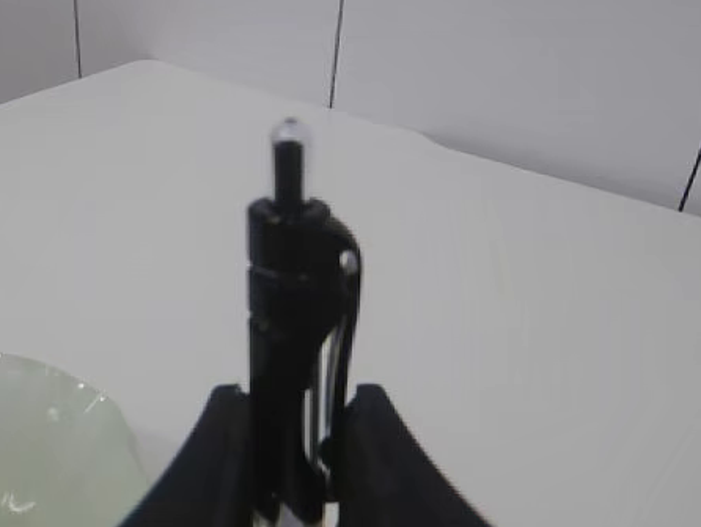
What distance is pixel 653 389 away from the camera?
527 mm

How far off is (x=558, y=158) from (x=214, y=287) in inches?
16.82

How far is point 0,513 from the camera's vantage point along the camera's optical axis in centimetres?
37.4

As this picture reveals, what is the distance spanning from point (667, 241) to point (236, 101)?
0.501 metres

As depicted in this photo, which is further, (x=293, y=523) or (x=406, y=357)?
(x=406, y=357)

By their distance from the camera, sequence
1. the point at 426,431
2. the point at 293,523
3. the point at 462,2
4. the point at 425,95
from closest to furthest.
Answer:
the point at 293,523 → the point at 426,431 → the point at 462,2 → the point at 425,95

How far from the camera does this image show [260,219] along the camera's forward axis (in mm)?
103

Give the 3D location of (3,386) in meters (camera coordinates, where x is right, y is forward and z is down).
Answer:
(-0.179, 0.392, 0.063)

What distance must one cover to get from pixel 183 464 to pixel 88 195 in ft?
2.071

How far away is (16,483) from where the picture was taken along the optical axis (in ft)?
1.249

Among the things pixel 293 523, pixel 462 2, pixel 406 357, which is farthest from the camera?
pixel 462 2

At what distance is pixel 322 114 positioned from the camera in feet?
3.004

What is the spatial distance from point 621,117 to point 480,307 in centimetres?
30.8

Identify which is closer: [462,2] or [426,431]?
[426,431]

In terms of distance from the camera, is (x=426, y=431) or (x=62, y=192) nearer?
(x=426, y=431)

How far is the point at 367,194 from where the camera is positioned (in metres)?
0.740

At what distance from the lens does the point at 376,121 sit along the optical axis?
2.974 feet

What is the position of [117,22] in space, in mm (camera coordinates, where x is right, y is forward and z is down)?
(-315, 1019, -325)

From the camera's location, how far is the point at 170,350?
1.662 ft

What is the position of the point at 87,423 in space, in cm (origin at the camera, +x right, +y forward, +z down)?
(-12.9, 37.5, 7.9)

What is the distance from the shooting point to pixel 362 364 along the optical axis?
51.7cm

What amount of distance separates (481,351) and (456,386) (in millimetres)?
45

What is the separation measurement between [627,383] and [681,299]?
135 millimetres
